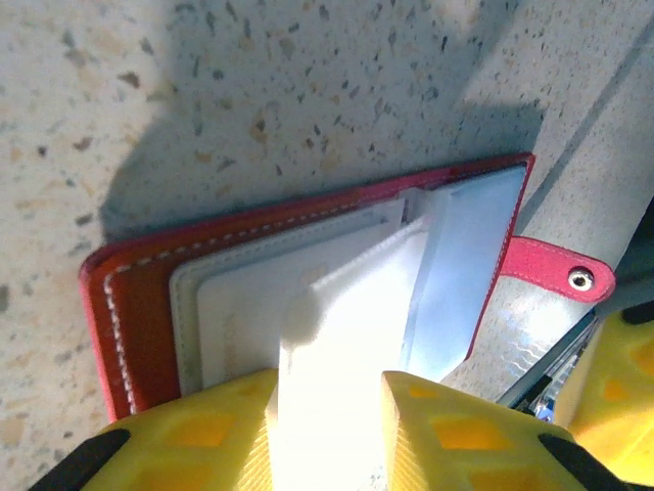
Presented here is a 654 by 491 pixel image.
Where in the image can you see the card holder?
(138, 327)

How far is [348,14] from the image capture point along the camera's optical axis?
7.6 centimetres

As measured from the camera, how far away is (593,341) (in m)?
0.10

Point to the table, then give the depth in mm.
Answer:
[204,92], 63 mm

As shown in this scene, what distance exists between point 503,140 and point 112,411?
143 millimetres

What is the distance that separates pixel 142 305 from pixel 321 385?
57 mm

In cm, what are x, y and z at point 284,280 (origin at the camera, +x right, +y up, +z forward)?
(-0.9, -0.8, 8.4)

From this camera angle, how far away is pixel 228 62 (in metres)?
0.06

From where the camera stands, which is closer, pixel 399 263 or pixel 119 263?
pixel 119 263

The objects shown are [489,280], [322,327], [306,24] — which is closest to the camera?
[306,24]

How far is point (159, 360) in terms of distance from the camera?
7.1 centimetres

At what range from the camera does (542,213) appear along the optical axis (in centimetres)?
21.0

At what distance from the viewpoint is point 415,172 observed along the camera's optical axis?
113 millimetres

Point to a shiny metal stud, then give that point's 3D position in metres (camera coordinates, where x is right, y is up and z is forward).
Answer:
(580,277), at (0.110, -0.014, 0.171)

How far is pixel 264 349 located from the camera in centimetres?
8.7

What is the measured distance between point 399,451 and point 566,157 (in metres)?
0.19

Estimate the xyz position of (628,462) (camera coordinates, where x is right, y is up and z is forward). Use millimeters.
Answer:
(72, -52, 93)

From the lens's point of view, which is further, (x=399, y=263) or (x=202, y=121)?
(x=399, y=263)

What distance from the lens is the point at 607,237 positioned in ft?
1.28
